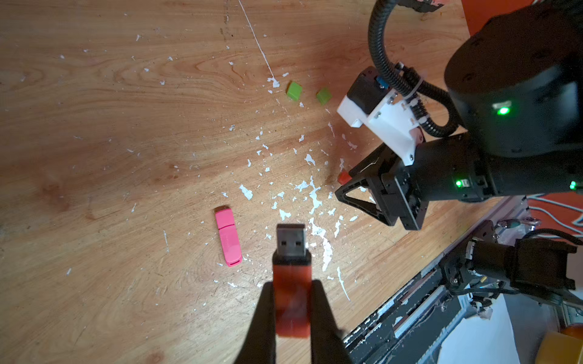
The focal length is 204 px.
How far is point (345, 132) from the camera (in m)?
0.315
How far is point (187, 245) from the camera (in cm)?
21.6
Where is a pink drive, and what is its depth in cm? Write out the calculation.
Position in the image: (229, 241)
Edges: (222, 207), (235, 265)
Size in pixels = √((235 − 222)² + (265 − 207)²) = 59 px
Real size ≈ 6.3 cm
Depth = focal length × real size ÷ size in pixels = 204 × 6.3 ÷ 59 = 21.8 cm
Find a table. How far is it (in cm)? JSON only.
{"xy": [94, 158], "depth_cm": 19.0}
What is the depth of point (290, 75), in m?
0.283
